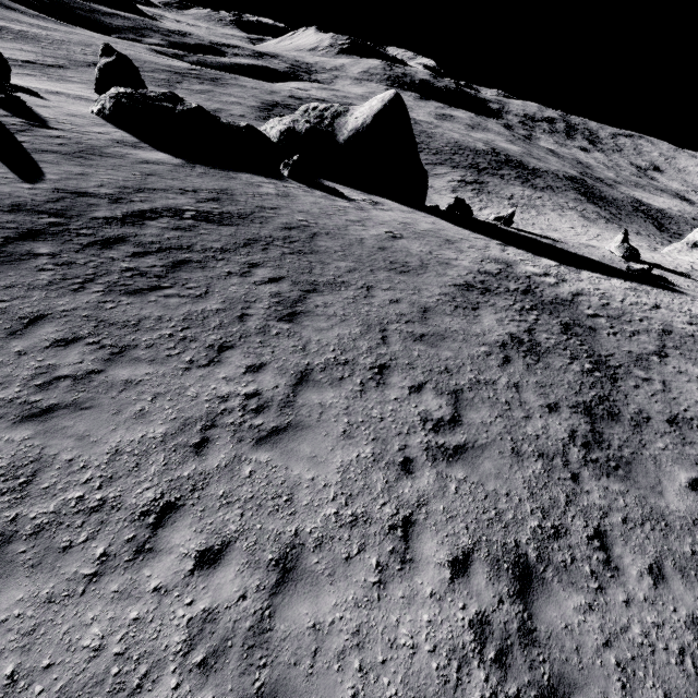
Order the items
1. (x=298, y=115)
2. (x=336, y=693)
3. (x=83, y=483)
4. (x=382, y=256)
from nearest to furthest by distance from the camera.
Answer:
1. (x=336, y=693)
2. (x=83, y=483)
3. (x=382, y=256)
4. (x=298, y=115)

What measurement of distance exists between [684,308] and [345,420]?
69.7 ft

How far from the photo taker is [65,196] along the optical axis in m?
12.1

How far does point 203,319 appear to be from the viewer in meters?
9.28

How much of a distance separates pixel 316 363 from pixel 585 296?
48.8 ft

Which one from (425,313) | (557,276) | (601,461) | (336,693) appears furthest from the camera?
(557,276)

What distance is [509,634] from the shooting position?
17.7 feet

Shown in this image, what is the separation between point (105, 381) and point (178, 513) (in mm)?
3400

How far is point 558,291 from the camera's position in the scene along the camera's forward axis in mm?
16578

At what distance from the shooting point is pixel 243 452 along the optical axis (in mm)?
6727

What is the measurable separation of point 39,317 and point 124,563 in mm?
6222

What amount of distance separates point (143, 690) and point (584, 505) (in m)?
8.29

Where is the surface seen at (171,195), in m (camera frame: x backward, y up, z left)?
(-14.17, 6.22, 7.20)

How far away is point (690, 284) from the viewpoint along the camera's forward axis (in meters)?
23.4

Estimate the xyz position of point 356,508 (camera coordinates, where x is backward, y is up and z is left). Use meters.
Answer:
(-6.38, -2.92, -0.13)

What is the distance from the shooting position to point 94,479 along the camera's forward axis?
18.9 feet

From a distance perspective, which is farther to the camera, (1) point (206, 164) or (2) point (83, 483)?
(1) point (206, 164)

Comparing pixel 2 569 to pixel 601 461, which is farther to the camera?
pixel 601 461

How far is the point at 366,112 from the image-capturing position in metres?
25.6

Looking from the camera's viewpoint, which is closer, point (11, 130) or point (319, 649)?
point (319, 649)

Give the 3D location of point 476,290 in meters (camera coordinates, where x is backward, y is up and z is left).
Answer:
(-14.49, 2.42, -5.28)

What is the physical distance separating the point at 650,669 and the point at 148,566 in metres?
7.85

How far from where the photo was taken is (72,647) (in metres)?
4.27
